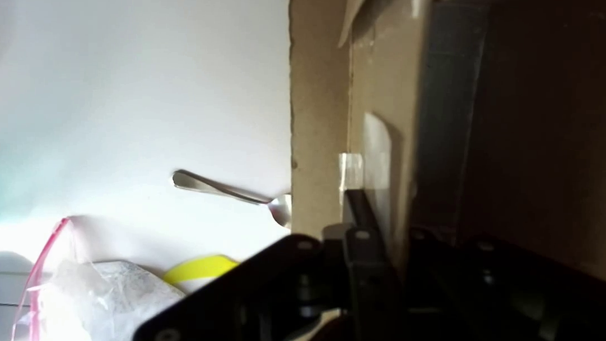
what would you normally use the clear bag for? it's normally used for holding and storing small things.
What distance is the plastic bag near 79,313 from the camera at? about 39.7 centimeters
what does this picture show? a black gripper by the edge of a cardboard box, with a metal utensil, a clear plastic bag and something yellow on a white surface beside it.
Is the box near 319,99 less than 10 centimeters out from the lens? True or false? false
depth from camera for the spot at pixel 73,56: about 44.7 centimeters
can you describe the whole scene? a brown cardboard box takes up the right side, and its inside is quite dark. on the left is a bright white surface with a metal utensil partly hidden by the cardboard, a clear bag with a pink edge and a yellow item. a black gripper reaches in from the bottom.
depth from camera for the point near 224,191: about 43.8 centimeters
